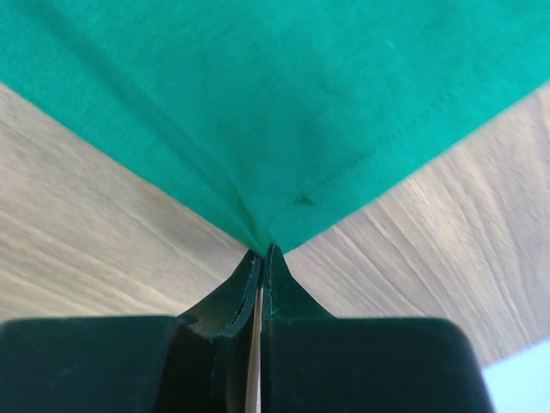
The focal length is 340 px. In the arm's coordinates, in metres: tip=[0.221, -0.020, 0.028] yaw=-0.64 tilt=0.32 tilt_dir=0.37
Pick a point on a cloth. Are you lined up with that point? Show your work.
Cloth: pixel (284, 103)
Spot straight below the gripper: (262, 243)
Error right in the picture ≈ 0.009 m
Error up in the picture ≈ 0.063 m
Picture right, in the arm's axes = (cos(yaw), sin(yaw)) = (cos(-0.64), sin(-0.64)) = (0.802, -0.597)
Picture up, in the arm's axes = (-sin(yaw), cos(yaw)) = (0.597, 0.802)
Move = error right * picture right + error up * picture up = 0.009 * (0.802, -0.597) + 0.063 * (0.597, 0.802) = (0.045, 0.045) m
Target = tip + move = (0.221, -0.020) + (0.045, 0.045) = (0.266, 0.025) m
Length of the move = sqrt(0.045^2 + 0.045^2) = 0.064 m
Lined up (within 0.02 m)? 0.064 >= 0.02, so no
